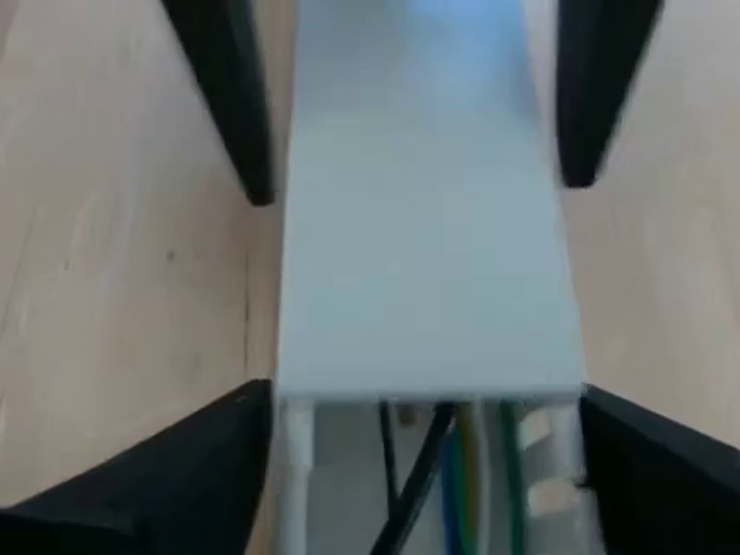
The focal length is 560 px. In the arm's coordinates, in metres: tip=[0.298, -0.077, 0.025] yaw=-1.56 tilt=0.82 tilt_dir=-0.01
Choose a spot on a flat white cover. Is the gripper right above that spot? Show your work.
Flat white cover: pixel (425, 257)
Spot straight below the gripper: (417, 410)
Error right in the image ≈ 0.000 m
Error up in the image ≈ 0.020 m
Image right, in the arm's axes = (cos(yaw), sin(yaw)) = (cos(-1.56), sin(-1.56)) = (0.011, -1.000)
Image up, in the arm's axes = (-sin(yaw), cos(yaw)) = (1.000, 0.011)
Move = error right × image right + error up × image up = 0.000 × (0.011, -1.000) + 0.020 × (1.000, 0.011) = (0.020, 0.000) m
New position = tip + move = (0.298, -0.077) + (0.020, 0.000) = (0.318, -0.077) m
Distance to move = √(0.020² + 0.000²) = 0.02000 m
Lined up (within 0.02 m)? 0.02000 ≥ 0.02, so no
